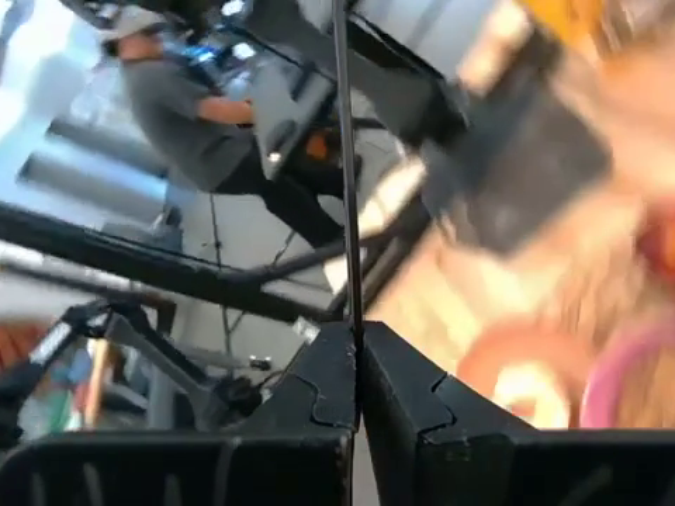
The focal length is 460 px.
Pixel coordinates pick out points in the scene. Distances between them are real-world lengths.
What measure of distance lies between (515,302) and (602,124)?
0.228m

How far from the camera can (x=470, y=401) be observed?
0.217ft

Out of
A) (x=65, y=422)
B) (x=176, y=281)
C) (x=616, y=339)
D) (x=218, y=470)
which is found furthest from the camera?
(x=65, y=422)

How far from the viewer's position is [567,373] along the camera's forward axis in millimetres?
461

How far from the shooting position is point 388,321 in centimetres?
72.4

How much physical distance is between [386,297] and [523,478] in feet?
2.359

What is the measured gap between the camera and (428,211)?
707mm

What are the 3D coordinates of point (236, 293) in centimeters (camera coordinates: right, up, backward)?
(-15.0, -6.0, -67.1)

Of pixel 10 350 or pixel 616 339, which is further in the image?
pixel 10 350

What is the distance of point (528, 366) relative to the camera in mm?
498

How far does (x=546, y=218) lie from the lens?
0.550 meters

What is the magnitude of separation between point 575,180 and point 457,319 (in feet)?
0.723

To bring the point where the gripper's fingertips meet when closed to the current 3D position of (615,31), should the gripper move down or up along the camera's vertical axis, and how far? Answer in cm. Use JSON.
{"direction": "up", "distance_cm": 25.7}

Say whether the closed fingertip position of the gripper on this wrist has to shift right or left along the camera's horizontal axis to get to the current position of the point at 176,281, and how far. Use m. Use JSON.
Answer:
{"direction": "left", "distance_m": 0.232}

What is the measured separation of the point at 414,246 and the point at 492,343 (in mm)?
227

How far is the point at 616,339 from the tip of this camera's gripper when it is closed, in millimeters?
417

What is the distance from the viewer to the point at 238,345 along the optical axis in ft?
10.456

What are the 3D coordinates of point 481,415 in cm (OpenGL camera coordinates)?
(1.9, -2.2, -6.2)

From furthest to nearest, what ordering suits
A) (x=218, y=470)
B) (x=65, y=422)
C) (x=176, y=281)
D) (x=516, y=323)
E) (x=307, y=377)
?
(x=65, y=422)
(x=176, y=281)
(x=516, y=323)
(x=307, y=377)
(x=218, y=470)

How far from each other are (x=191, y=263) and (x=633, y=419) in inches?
21.04

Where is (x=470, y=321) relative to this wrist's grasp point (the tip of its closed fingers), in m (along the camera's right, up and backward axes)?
(0.165, -0.069, -0.485)

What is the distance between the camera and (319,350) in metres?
0.085

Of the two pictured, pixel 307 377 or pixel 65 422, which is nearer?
pixel 307 377

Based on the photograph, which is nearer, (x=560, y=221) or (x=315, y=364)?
(x=315, y=364)

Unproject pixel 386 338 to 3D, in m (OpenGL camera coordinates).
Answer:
(0.010, -0.017, -0.093)

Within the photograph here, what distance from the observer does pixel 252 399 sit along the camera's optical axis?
854mm

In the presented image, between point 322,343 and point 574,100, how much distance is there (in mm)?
606
